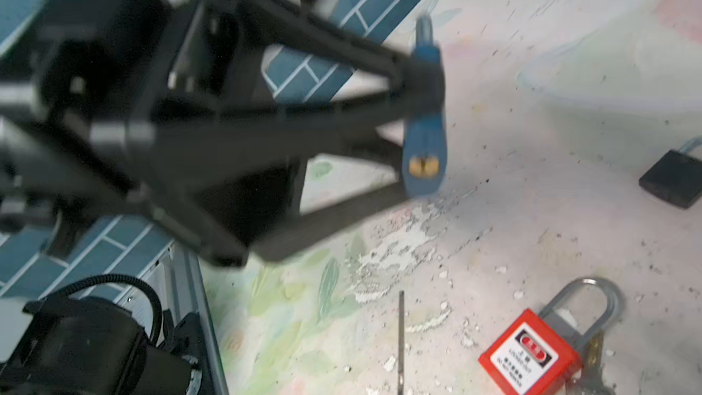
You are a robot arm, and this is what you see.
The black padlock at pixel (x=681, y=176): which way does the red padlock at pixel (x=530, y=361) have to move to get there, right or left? right
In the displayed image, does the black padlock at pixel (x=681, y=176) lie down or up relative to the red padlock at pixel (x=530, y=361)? up
